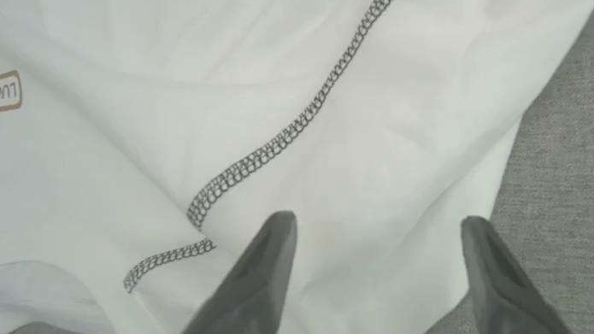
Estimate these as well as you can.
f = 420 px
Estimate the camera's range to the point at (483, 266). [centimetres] 8.5
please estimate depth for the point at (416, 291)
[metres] 0.134
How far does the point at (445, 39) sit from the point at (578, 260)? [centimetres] 8.0
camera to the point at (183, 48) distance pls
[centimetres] 19.4
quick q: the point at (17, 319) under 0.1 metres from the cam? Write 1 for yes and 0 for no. 0
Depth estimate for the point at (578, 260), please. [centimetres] 11.5
